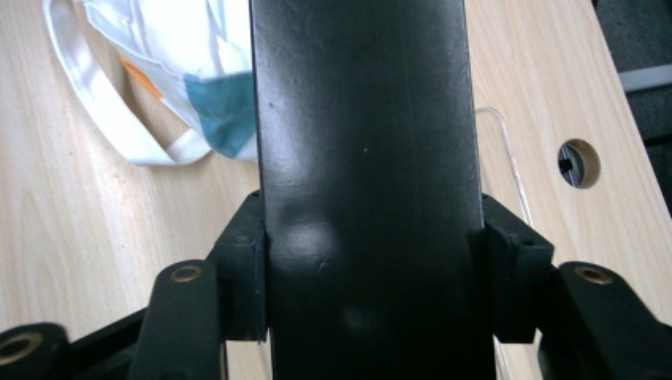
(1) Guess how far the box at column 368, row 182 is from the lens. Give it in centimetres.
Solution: 7.9 centimetres
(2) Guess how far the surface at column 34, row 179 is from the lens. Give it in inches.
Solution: 9.3 inches
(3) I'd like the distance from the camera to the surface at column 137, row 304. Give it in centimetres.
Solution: 23.8 centimetres
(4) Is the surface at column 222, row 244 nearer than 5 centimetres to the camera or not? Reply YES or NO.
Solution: NO
